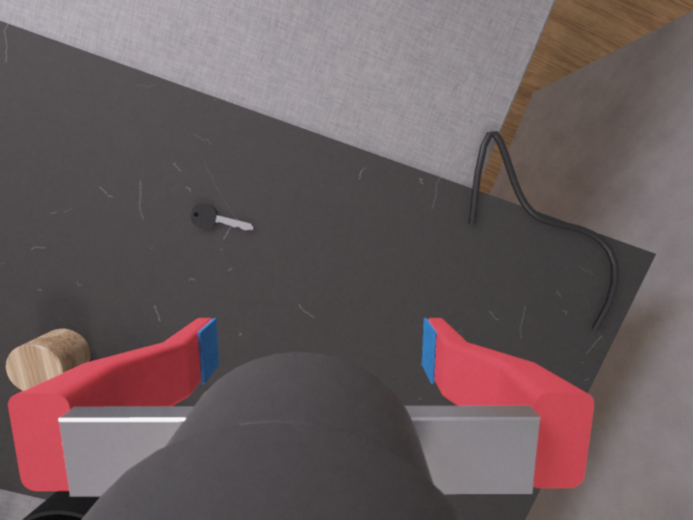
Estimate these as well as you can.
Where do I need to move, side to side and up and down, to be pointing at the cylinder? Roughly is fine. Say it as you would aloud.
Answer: Twenty-three centimetres left and six centimetres down
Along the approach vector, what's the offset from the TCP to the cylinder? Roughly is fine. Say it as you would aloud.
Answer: Eleven centimetres
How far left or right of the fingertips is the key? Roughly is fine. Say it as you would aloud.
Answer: Ten centimetres left
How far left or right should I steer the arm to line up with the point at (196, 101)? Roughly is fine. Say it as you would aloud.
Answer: Eleven centimetres left
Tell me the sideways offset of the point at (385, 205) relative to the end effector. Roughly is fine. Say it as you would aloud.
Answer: Five centimetres right
